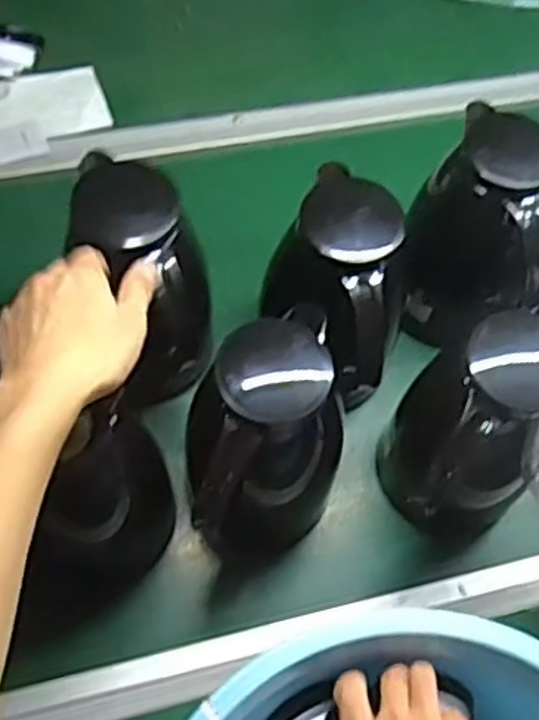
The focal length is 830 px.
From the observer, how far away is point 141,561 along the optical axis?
0.67 m

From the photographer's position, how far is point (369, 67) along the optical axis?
3.499 feet

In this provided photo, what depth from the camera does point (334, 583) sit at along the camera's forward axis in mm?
716

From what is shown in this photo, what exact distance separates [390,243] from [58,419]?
294 mm

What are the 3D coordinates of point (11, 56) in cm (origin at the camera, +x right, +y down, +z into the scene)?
(-28.0, -32.8, 92.3)

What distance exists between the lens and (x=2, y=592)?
1.230 ft

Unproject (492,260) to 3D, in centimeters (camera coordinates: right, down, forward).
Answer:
(19.7, -8.7, 73.4)

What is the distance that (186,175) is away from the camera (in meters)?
0.93

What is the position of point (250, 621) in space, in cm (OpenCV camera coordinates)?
(-1.6, 21.8, 69.0)

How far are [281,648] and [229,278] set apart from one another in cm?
49.0

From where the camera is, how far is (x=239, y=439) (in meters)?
0.56

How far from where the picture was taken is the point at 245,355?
0.56 m

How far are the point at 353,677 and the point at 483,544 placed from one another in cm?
22.9

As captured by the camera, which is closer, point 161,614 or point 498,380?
point 498,380

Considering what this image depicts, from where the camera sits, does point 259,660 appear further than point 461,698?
No

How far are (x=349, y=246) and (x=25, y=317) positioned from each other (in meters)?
0.23

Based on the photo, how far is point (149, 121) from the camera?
95.2 cm

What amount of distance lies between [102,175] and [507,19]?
64.8cm

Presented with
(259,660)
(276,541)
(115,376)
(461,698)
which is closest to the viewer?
(115,376)

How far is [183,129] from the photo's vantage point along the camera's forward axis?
93.5 centimetres

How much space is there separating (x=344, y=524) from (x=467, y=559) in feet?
0.37

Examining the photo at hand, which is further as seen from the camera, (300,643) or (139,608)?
(139,608)

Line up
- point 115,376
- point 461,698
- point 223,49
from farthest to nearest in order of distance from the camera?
point 223,49, point 461,698, point 115,376
